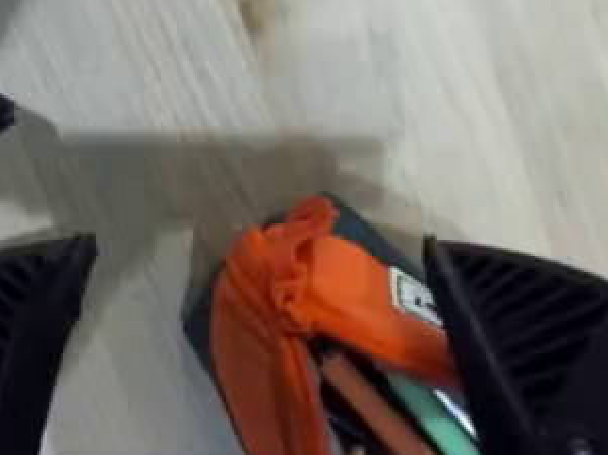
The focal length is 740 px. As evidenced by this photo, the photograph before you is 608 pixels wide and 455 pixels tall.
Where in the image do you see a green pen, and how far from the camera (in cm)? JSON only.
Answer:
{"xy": [442, 429], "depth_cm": 26.0}

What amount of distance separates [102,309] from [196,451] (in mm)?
66

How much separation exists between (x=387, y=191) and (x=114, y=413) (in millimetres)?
135

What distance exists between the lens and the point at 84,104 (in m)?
0.264

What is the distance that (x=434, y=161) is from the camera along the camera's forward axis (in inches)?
11.92

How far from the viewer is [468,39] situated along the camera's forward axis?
0.302 meters

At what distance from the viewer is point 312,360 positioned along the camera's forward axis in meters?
0.233

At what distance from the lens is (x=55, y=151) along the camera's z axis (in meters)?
0.263

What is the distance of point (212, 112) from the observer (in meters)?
0.277

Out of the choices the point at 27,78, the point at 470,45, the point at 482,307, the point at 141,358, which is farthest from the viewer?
the point at 470,45

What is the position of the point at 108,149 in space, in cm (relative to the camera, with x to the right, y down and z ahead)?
(-7.2, -2.9, 26.8)

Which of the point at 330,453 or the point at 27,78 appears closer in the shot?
the point at 330,453

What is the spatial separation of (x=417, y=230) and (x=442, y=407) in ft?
0.244

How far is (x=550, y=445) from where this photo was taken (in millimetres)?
116

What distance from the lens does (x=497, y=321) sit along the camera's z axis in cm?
15.0

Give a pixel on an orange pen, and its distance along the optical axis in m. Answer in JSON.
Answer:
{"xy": [367, 419], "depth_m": 0.257}

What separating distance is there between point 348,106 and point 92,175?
0.102m

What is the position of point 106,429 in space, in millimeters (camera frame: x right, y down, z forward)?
(-74, 76, 279)

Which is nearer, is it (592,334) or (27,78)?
(592,334)
